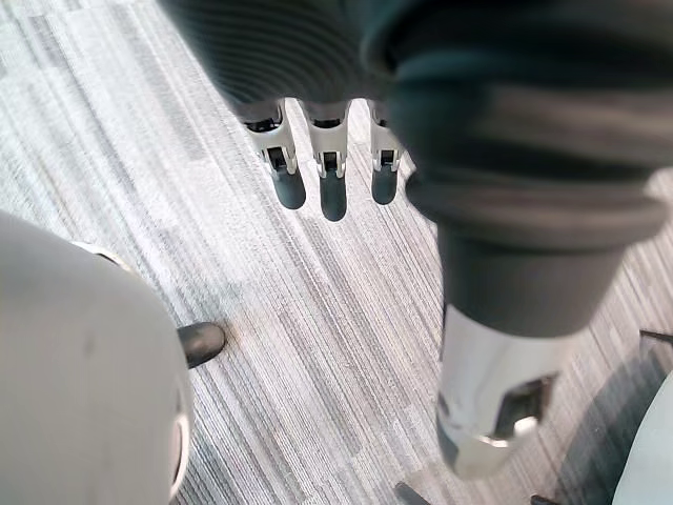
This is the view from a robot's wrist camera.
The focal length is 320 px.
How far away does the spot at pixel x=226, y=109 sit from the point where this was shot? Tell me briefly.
I'd estimate 23.1 inches.
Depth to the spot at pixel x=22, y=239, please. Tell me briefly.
That's 7.1 inches.
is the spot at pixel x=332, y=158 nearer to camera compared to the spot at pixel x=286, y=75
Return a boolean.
false
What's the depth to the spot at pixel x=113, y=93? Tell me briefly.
The spot at pixel x=113, y=93 sits about 20.5 inches away.
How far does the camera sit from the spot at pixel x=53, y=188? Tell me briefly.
Around 18.7 inches.
